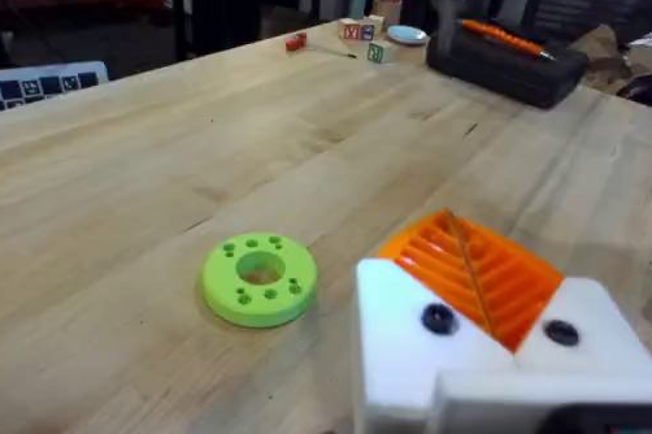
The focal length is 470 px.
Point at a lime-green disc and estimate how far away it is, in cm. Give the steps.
Pixel: (257, 280)
Opposite edges: (199, 280), (316, 280)
Apparent size = 316 − 199 = 117 px
Real size ≈ 8.8 cm
Distance = focal length × real size / apparent size = 470 × 8.8 / 117 = 35.4 cm
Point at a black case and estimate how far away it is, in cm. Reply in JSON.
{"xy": [535, 81], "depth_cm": 73.4}
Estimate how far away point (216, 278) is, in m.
0.356
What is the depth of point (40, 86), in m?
1.396
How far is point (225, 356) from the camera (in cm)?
32.5
